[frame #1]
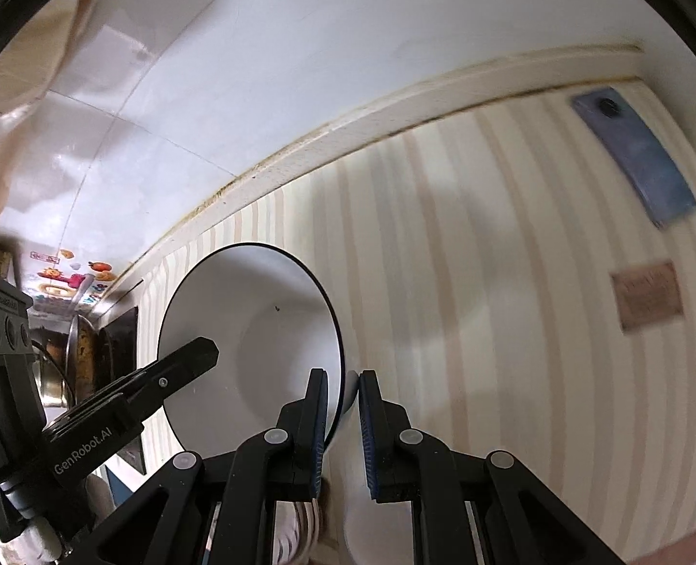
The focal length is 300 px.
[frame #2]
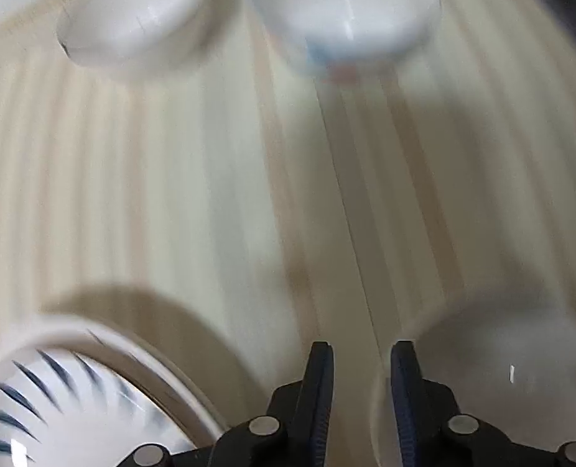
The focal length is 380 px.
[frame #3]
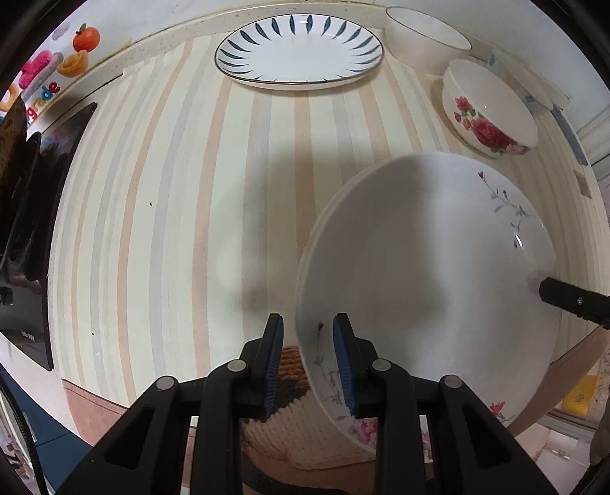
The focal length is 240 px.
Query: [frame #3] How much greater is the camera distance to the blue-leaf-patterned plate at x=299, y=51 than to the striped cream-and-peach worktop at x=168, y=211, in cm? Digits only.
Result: 3.9
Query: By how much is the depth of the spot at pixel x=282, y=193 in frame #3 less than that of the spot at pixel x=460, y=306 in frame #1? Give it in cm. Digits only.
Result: 4.0
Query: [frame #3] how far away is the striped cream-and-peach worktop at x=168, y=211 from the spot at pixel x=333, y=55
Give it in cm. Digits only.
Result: 25.8
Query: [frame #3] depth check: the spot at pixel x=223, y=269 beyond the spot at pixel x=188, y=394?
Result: Yes.
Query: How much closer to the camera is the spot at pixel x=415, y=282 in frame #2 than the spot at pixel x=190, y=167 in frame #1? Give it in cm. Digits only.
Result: 9.8
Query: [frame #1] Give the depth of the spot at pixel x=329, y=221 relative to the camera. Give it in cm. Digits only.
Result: 31.1
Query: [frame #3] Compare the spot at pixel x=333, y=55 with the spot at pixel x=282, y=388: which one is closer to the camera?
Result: spot at pixel x=282, y=388
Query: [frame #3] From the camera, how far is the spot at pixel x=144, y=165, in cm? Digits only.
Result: 19.7
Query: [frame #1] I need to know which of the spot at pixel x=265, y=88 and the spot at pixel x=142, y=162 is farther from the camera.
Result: spot at pixel x=142, y=162
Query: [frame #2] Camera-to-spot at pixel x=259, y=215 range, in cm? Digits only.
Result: 23.3
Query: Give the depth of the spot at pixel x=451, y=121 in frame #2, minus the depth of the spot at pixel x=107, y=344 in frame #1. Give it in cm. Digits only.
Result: -29.2
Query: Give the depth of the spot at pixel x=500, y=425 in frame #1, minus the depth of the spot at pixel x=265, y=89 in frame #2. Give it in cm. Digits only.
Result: -7.2
